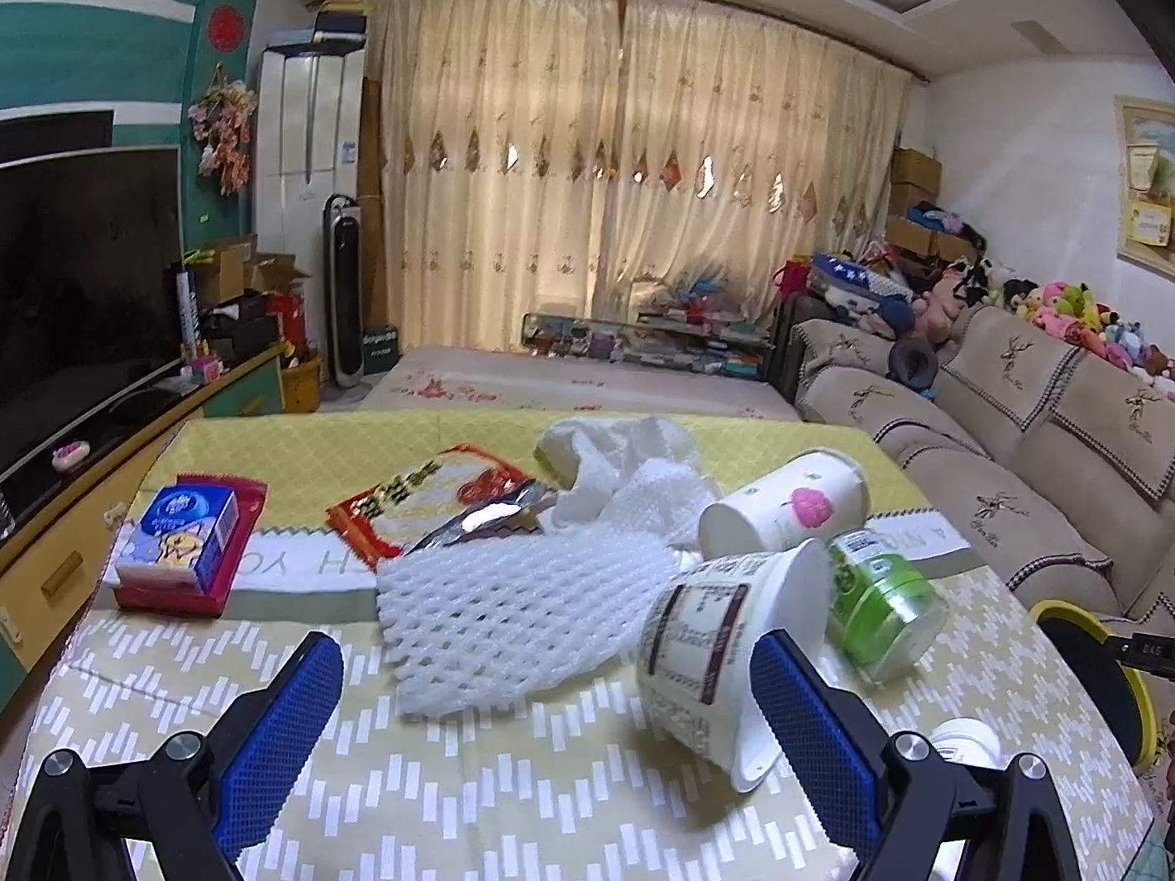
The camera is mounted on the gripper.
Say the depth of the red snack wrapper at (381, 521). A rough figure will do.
about 275 millimeters

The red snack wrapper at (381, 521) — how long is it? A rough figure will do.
about 103 millimeters

